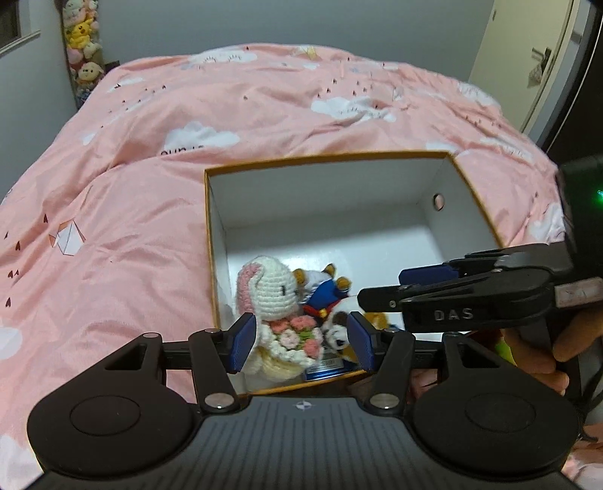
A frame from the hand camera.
Checking: how far is point <359, 27> from my camera right now, in inches? Roughly is fine. -> 62 inches.
Please give distance of point <317, 297> from point <412, 71>. Use inches. Roughly is fine. -> 46 inches.
Compute the depth difference, point <407, 212> minus point <304, 346>. Use inches. Roughly is fine. -> 6 inches.
Which object, point <293, 355> or point <412, 71>, has more distance to the camera? -> Point <412, 71>.
How far back from the lens is point <317, 297>, in inches? Roughly is fine. -> 11 inches.
Taking depth into account, what's the distance between point <293, 355> and point <311, 221>, in inches? Roughly is fine. -> 8 inches.
Please tell me the depth of point <311, 221> as seen from the camera. Use inches. Roughly is fine. -> 15 inches.
Next, the distance between point <407, 212> and point <304, 346>. Use inches. Roughly is fine. -> 10 inches.
